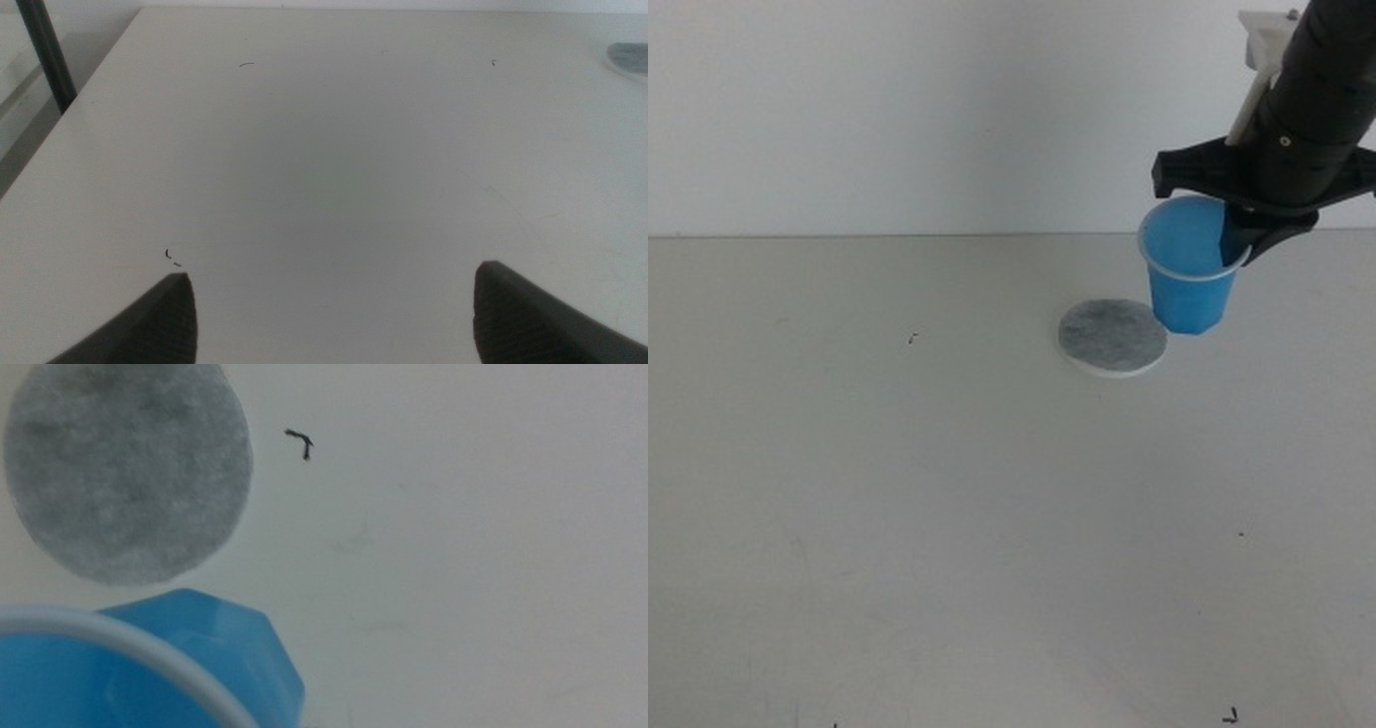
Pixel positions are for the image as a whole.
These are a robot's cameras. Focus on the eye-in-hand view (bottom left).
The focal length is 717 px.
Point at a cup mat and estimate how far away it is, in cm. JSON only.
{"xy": [131, 451], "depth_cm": 24.5}
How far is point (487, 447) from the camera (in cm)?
24.9
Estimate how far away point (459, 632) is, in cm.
25.1
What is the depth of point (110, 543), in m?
0.251
